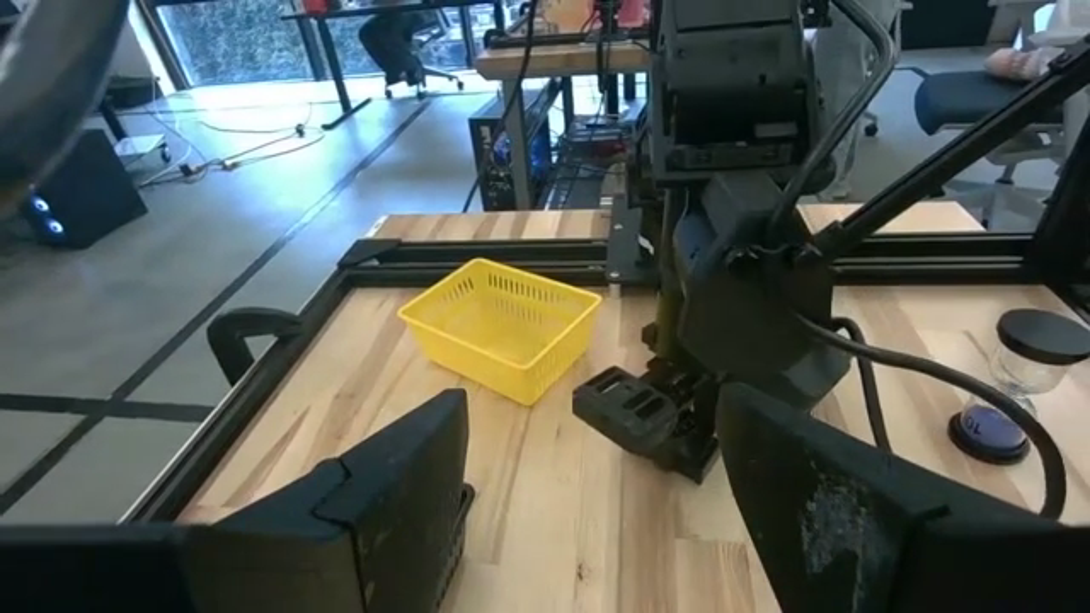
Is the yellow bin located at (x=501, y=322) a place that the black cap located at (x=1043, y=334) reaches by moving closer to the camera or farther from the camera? Farther.
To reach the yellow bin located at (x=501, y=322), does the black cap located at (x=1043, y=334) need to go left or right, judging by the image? Left.
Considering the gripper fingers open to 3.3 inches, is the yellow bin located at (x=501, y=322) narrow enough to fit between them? No.
